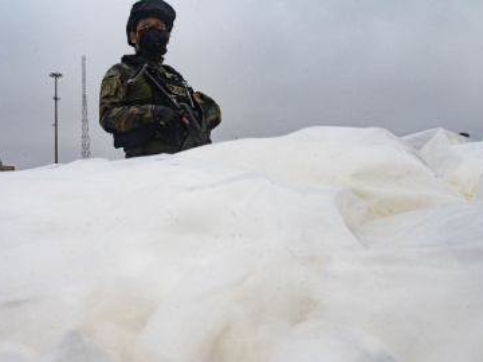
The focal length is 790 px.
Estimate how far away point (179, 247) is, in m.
2.350
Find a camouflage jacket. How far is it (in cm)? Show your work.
Pixel: (142, 103)
Edges: (99, 95), (219, 122)
Size in the image = √((219 - 99)² + (122 - 95)²) = 123 px
Physical size ≈ 65.9 cm
Distance = focal length · physical size / size in the image = 790 · 65.9 / 123 = 423.3 cm
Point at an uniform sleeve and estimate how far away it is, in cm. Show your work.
Pixel: (118, 105)
Edges: (110, 69), (129, 130)
Size in the image = √((129 - 110)² + (130 - 69)²) = 64 px
Physical size ≈ 34.3 cm
Distance = focal length · physical size / size in the image = 790 · 34.3 / 64 = 423.4 cm
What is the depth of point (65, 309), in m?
2.286
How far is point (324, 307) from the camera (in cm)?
226.2
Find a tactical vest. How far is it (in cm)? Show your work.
Pixel: (158, 98)
Edges: (141, 56), (176, 150)
Size in the image = √((176 - 141)² + (150 - 56)²) = 100 px
Physical size ≈ 54.9 cm
Distance = focal length · physical size / size in the image = 790 · 54.9 / 100 = 433.7 cm
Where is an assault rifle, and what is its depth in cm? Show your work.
Pixel: (179, 109)
Edges: (142, 66), (205, 144)
Size in the image = √((205 - 142)² + (144 - 66)²) = 100 px
Physical size ≈ 55.2 cm
Distance = focal length · physical size / size in the image = 790 · 55.2 / 100 = 436.1 cm
